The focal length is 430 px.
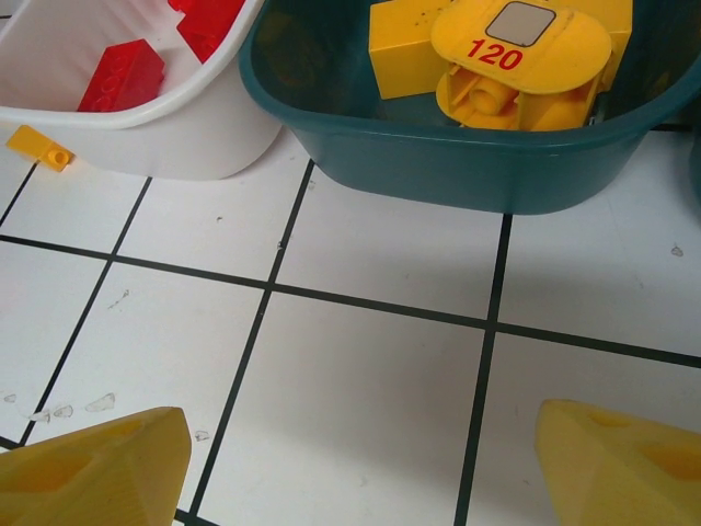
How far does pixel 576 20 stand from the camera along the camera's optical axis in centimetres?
14.5

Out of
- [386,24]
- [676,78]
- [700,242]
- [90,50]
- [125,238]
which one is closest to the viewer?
[676,78]

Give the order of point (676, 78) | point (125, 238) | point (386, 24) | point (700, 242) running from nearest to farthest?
point (676, 78) < point (700, 242) < point (386, 24) < point (125, 238)

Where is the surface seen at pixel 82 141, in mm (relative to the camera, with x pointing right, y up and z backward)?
(-132, 62, -211)

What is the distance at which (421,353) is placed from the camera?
0.172 meters

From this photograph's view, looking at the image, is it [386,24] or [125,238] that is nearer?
[386,24]

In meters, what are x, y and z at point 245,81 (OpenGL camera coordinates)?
(-0.039, 0.070, -0.163)

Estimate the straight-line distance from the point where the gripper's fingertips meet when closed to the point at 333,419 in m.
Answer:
0.082

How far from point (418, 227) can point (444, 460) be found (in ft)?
0.315

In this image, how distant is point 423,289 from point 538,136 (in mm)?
80

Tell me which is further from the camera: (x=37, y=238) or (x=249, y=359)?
(x=37, y=238)

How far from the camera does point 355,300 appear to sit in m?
0.188

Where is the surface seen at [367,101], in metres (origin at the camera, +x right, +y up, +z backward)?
(0.009, 0.087, -0.227)

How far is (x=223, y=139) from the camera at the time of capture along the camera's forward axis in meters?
0.200

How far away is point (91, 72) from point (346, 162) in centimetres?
20.6

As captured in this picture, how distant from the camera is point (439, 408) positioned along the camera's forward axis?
0.162m

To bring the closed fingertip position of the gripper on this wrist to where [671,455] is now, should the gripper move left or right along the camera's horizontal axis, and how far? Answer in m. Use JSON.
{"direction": "right", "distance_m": 0.050}

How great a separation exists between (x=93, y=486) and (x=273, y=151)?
0.197 metres

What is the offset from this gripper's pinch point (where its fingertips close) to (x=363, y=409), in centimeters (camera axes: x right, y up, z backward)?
(0.3, -2.1, -7.6)

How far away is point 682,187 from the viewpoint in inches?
6.73

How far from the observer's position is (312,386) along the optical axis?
0.585 ft

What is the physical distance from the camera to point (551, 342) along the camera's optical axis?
161 mm

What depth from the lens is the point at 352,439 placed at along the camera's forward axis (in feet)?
0.544

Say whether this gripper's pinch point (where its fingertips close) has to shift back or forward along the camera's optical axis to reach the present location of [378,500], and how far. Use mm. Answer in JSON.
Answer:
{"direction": "forward", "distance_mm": 62}

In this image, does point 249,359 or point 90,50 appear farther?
point 90,50

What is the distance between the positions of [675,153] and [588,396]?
0.356ft

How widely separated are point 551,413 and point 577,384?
8.0 centimetres
